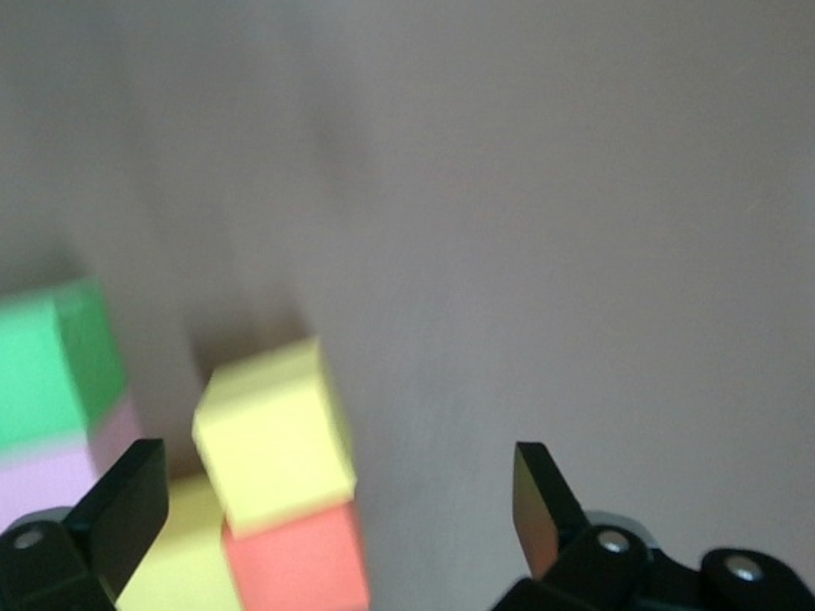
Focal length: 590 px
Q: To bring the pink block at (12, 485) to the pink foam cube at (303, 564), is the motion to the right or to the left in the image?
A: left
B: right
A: B
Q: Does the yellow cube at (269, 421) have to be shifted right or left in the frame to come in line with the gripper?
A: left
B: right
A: B
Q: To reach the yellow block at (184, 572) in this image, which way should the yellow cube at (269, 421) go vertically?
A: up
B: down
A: B
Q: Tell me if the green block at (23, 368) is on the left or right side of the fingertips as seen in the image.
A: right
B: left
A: B
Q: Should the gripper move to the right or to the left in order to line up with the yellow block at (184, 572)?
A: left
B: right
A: A
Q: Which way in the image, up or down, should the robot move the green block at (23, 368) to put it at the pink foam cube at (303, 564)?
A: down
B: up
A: A
